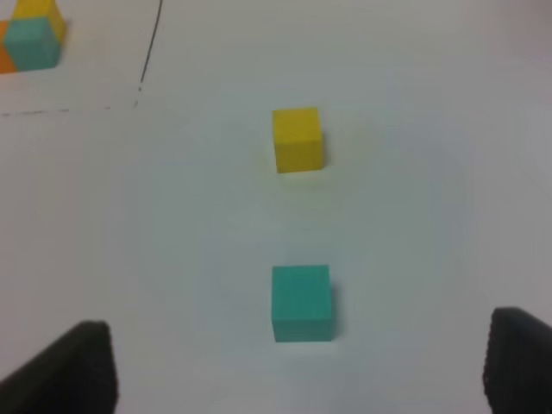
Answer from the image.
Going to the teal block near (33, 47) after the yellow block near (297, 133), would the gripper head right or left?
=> left
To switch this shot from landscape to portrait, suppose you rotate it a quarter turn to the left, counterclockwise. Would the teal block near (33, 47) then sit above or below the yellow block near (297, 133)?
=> below
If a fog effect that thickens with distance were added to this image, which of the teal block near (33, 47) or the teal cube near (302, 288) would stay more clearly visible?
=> the teal cube
